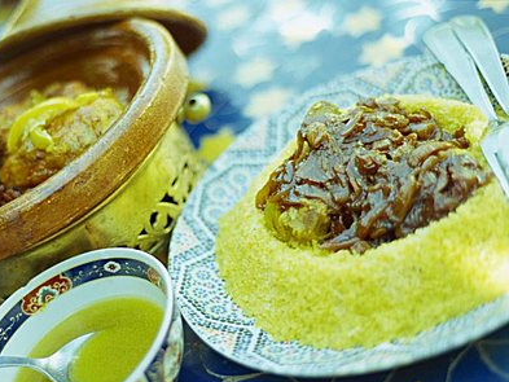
How long is the caramelized onion topping in actual size?
[A] 0.266 m
[B] 0.138 m
[C] 0.515 m
[B] 0.138 m
closer one? the preserved lemon slice at pixel (x=38, y=123) / the caramelized onion topping
[A] the preserved lemon slice
[B] the caramelized onion topping
[B] the caramelized onion topping
Estimate how far the preserved lemon slice at pixel (x=38, y=123) lies from the caramelized onion topping at pixel (x=367, y=176) in the physical scene.
[A] 0.492 m
[B] 0.252 m
[B] 0.252 m
